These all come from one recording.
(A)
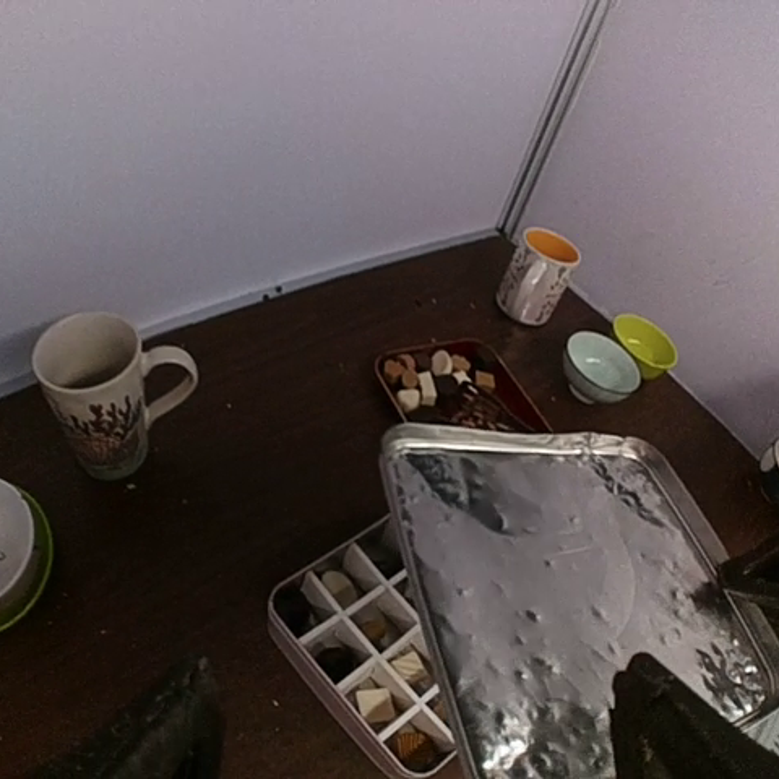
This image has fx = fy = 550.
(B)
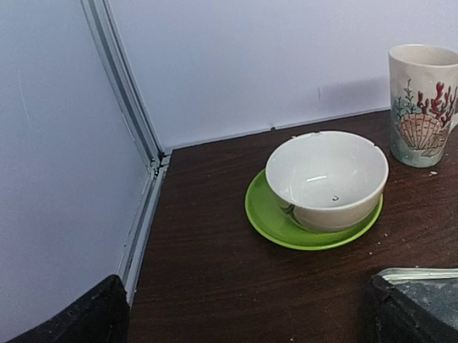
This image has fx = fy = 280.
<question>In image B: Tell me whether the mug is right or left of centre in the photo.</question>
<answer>right</answer>
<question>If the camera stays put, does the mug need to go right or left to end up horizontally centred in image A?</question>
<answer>right</answer>
